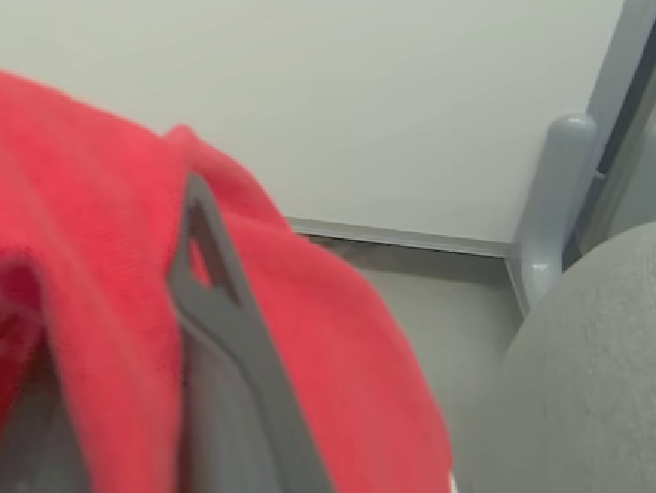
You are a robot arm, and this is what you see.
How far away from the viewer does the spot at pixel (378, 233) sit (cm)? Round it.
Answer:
Approximately 83 cm.
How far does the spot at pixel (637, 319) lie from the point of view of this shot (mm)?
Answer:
Roughly 410 mm from the viewpoint.
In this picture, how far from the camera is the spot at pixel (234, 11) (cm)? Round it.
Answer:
I'd say 65 cm.
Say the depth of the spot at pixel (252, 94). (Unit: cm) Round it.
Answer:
Approximately 71 cm.
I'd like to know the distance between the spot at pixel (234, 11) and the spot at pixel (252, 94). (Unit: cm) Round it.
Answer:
9 cm
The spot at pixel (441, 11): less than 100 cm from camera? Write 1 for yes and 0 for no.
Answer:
1
